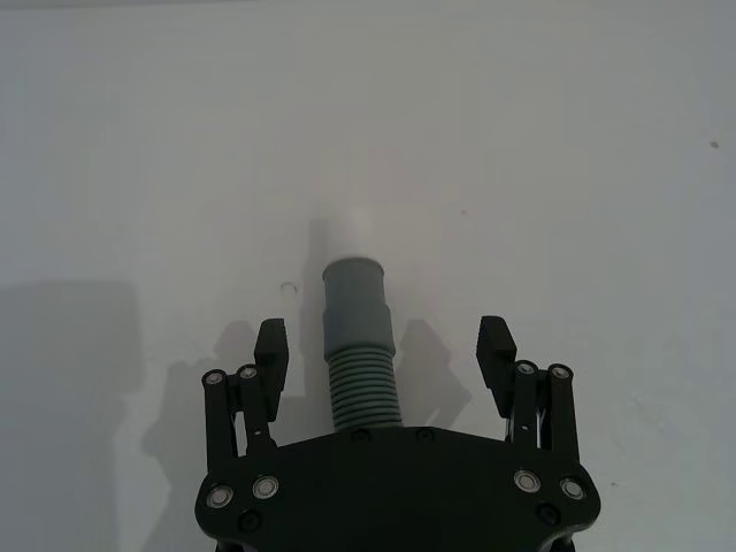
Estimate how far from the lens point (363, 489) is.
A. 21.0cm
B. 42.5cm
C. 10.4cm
C.
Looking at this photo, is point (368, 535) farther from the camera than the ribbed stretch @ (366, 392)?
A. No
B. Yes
A.
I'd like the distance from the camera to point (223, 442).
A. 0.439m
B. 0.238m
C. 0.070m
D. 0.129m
D.
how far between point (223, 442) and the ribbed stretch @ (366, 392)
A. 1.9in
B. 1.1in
A.
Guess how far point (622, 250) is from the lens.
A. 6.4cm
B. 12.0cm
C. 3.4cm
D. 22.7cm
D.
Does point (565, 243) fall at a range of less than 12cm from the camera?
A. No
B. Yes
A.
